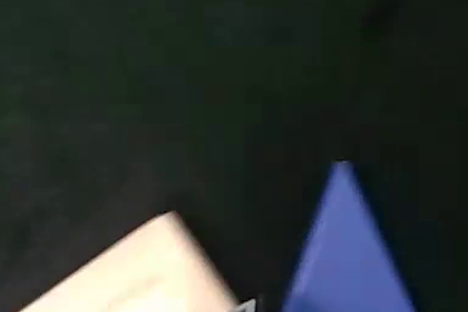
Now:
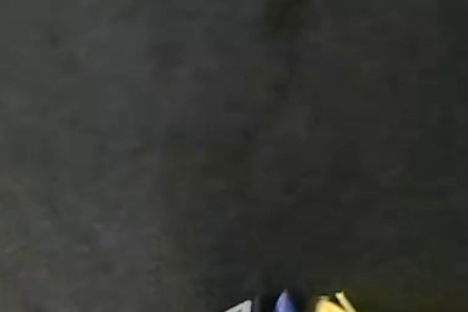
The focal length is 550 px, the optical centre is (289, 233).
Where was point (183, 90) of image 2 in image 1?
[273, 65]
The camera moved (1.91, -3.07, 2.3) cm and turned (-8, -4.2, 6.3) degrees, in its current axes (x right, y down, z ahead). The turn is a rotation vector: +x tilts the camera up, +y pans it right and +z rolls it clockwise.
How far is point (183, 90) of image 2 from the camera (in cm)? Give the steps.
In image 1: (273, 65)
Lens distortion: small
Corrected for the turn = (273, 65) rotated by (8, 4.2, -6.3) degrees = (290, -22)
Parallax in y = -22 - 90 = -112 px
Pixels from centre = -22 - 233 = -255 px
Depth = (focal length * move down - pixels from centre * move ahead) / parallax = (550 * (-3.07) - (-255) * 2.3) / (-112) = (-1688.5 - (-586.5)) / (-112) = -1102 / (-112) = 9.8 cm
